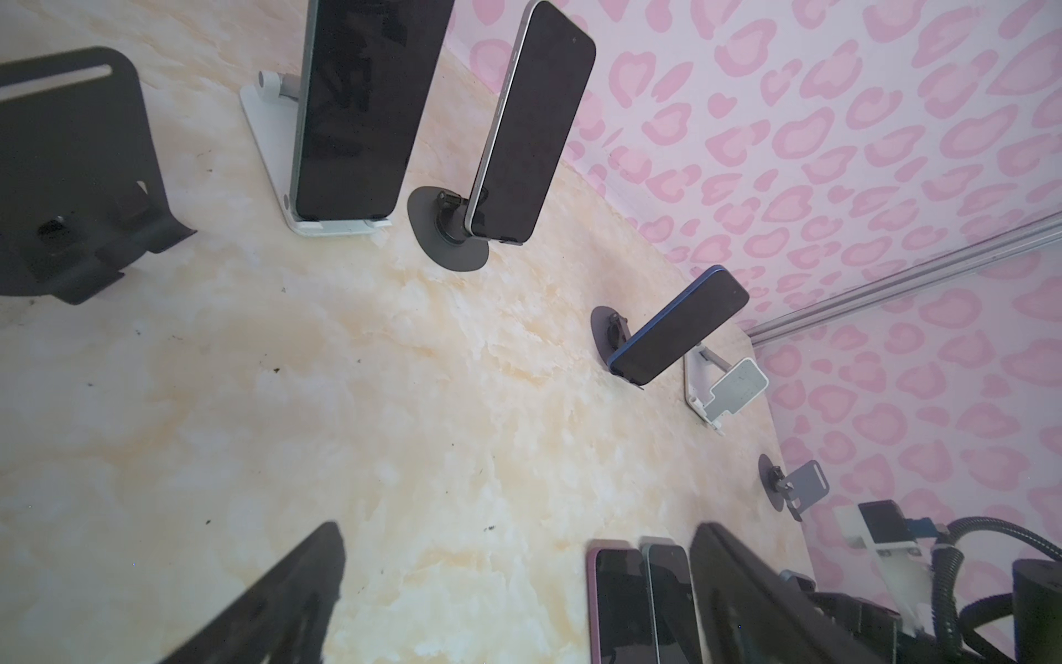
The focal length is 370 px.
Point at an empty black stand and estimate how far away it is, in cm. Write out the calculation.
Pixel: (75, 172)
Opposite edges: (97, 46), (97, 293)
Span in pixels = 293 − 46 = 247 px
Physical span ≈ 9.2 cm
Distance = focal length × physical span / span in pixels = 370 × 9.2 / 247 = 13.8 cm
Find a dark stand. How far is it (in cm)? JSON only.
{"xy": [609, 331], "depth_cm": 45.8}
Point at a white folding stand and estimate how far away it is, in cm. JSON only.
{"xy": [264, 144], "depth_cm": 25.0}
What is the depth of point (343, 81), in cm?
19.4
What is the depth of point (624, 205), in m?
0.645
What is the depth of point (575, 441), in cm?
35.5
